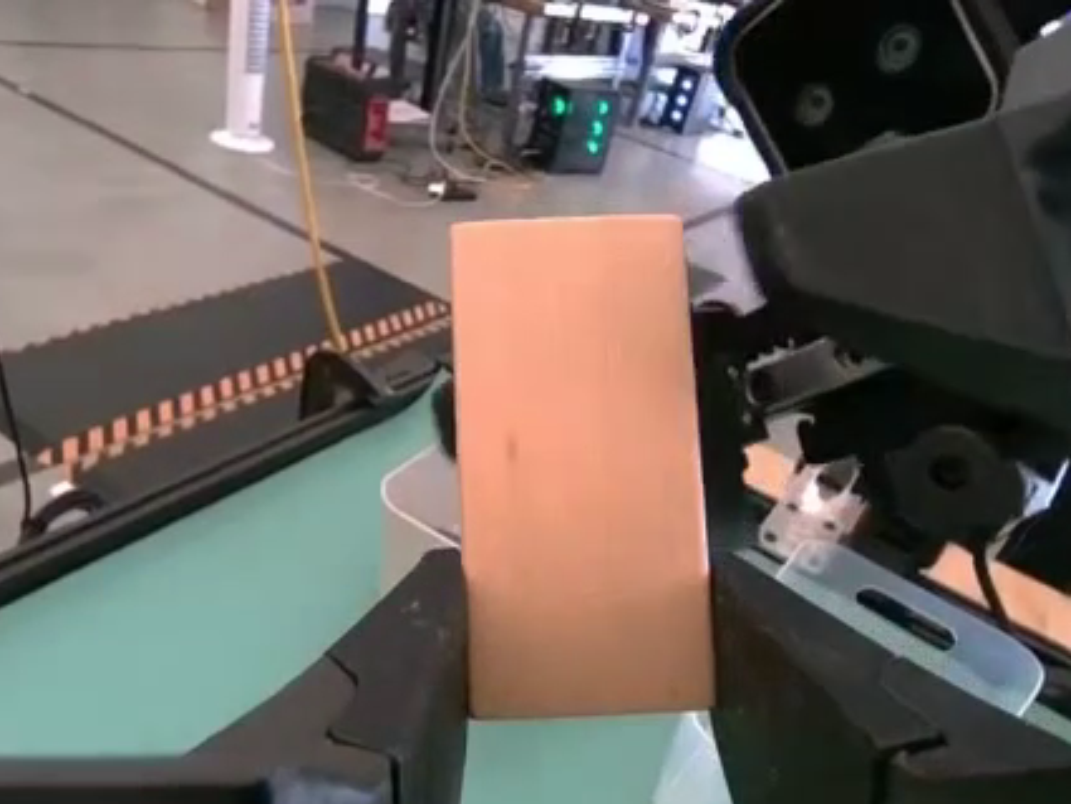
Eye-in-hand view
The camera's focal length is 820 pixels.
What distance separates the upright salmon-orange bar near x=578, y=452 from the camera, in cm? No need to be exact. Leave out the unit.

10

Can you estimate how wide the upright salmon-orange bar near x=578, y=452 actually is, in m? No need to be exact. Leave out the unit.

0.03

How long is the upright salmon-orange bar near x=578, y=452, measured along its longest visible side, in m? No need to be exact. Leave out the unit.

0.06

